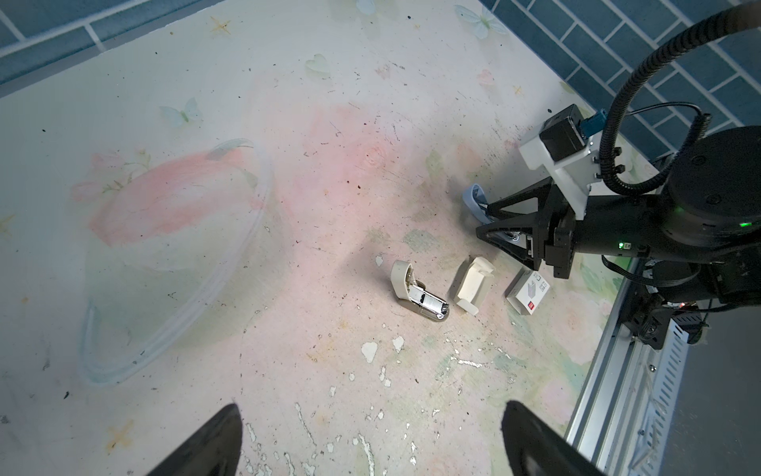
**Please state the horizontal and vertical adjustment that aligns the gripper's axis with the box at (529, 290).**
The sideways and vertical offset from the gripper's axis to the box at (529, 290) is 215 millimeters right and 105 millimeters down.

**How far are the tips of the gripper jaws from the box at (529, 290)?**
The distance from the fingertips to the box at (529, 290) is 336 millimeters.

